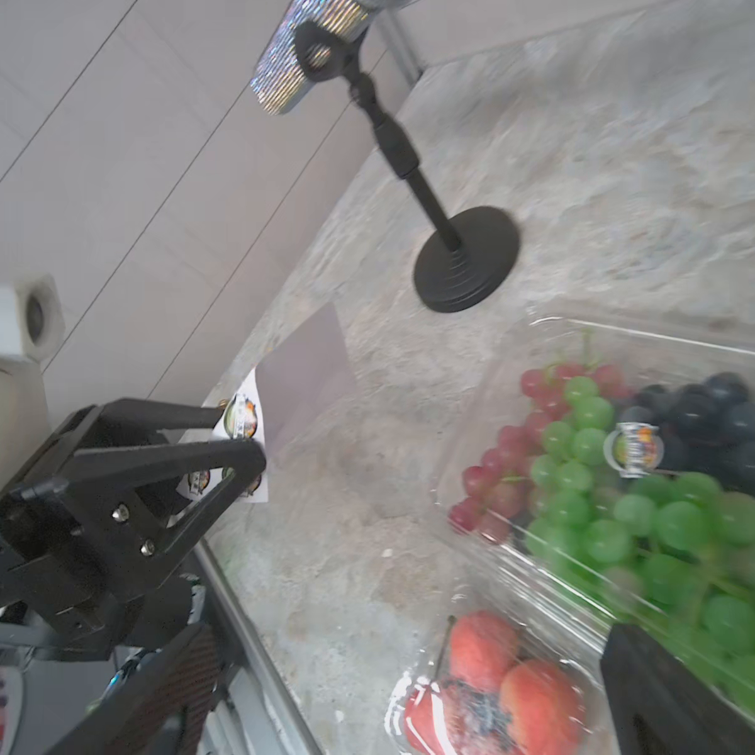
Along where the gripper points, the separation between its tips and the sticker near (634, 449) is 9.9 centimetres.
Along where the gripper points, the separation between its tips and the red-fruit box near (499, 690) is 7.8 centimetres.
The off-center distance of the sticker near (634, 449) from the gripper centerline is 10.0 centimetres to the right.
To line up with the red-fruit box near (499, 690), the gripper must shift right.
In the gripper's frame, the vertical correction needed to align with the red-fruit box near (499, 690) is 14.6 centimetres down.
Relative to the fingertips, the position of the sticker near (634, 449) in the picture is higher.
